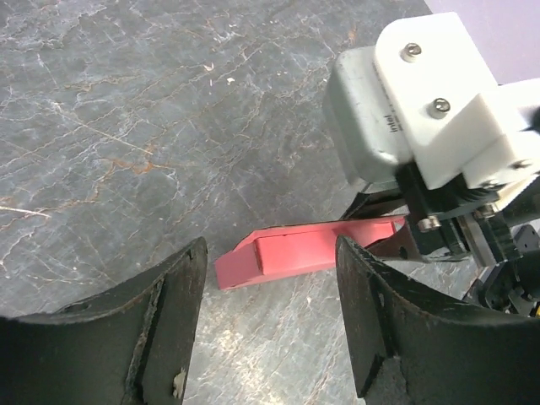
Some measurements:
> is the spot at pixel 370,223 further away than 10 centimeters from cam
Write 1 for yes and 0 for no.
1
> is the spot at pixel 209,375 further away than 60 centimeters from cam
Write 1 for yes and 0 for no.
0
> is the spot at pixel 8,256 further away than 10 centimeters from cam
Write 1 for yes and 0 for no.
1
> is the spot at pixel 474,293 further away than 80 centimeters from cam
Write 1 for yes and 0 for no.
0
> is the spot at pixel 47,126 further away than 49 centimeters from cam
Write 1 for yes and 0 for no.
0
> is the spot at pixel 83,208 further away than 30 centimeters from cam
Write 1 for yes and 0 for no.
0
